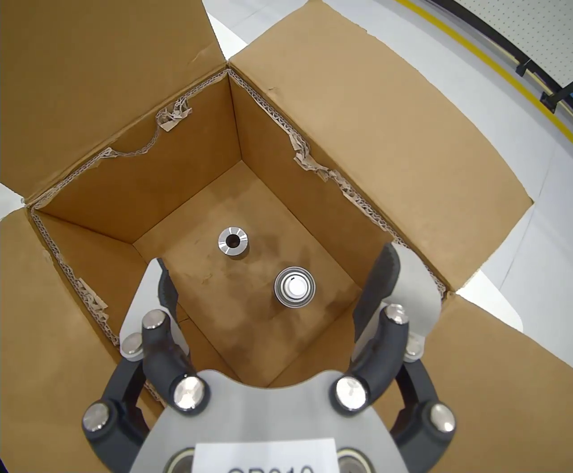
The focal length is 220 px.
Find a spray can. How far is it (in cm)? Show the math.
Position in the image: (293, 288)
Edge pixels: (273, 287), (315, 287)
Size in pixels = 315 - 273 = 42 px
Actual size: about 4.4 cm
Depth = focal length * actual size / size in pixels = 220 * 4.4 / 42 = 23.0 cm
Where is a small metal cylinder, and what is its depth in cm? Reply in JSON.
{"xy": [232, 242], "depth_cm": 29.5}
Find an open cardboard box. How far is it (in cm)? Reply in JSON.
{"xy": [381, 147], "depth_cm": 18.9}
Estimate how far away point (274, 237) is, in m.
0.332
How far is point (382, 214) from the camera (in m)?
0.185
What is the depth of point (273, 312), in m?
0.311
